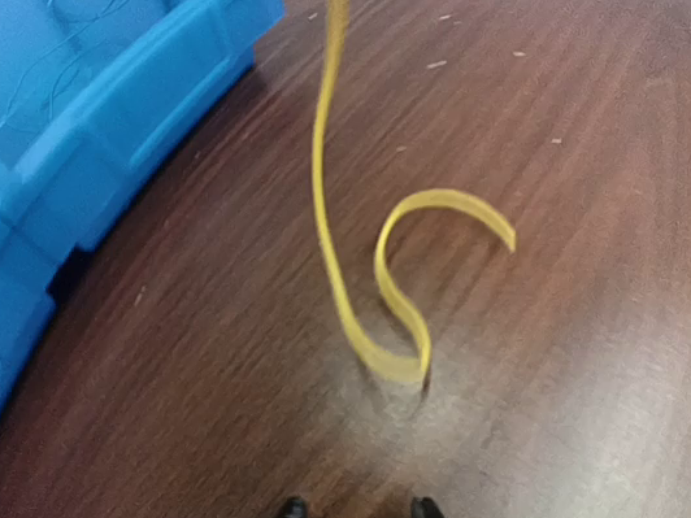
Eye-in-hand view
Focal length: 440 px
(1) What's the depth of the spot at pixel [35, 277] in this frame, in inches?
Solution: ~4.8 in
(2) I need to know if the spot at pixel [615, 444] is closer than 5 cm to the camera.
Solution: Nope
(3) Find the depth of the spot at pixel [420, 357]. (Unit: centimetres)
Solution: ~11.9 cm
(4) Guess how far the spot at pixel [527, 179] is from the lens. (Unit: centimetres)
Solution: ~14.4 cm
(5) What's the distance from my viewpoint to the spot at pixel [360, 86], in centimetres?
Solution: ~18.5 cm
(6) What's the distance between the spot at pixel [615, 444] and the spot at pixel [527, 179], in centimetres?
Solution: ~9.2 cm
